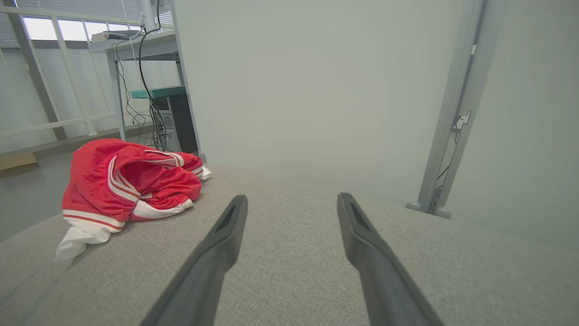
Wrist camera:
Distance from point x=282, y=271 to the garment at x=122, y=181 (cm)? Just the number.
27.9
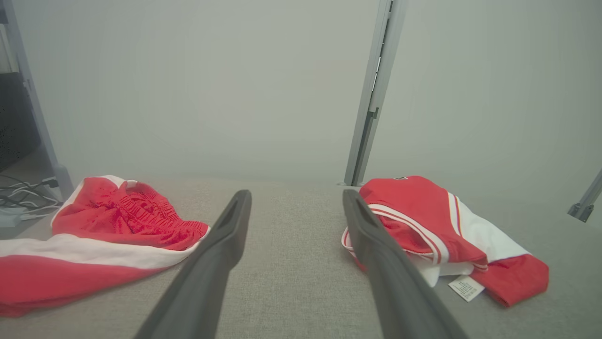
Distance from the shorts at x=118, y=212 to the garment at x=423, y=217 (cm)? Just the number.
37.8
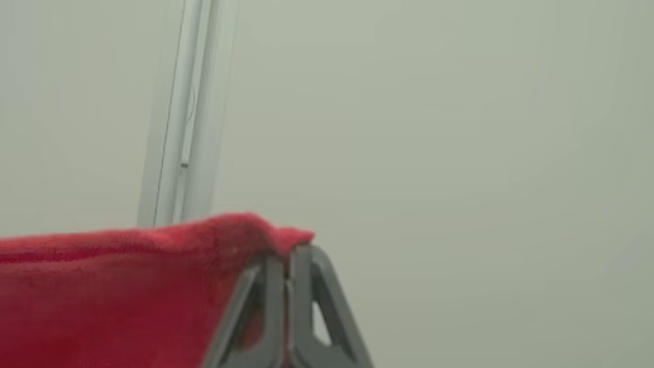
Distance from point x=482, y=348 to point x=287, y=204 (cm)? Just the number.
24.3
